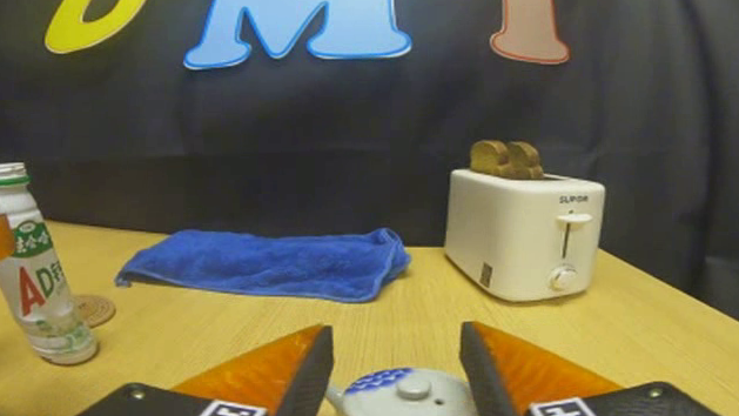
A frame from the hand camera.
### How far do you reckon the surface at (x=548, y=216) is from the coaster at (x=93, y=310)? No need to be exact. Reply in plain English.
Around 47 centimetres.

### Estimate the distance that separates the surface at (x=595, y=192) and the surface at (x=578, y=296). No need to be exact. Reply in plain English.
It comes to 14 centimetres.

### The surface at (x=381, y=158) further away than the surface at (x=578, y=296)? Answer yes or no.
Yes.

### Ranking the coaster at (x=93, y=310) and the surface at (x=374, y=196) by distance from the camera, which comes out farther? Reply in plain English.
I think the surface at (x=374, y=196).

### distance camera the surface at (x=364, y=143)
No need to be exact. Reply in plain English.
That's 56 centimetres.

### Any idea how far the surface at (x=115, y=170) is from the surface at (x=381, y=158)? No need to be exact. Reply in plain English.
Close to 49 centimetres.

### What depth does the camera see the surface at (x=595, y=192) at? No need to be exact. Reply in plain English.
About 33 centimetres from the camera.

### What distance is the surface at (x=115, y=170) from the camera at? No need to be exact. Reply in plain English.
Looks like 58 centimetres.

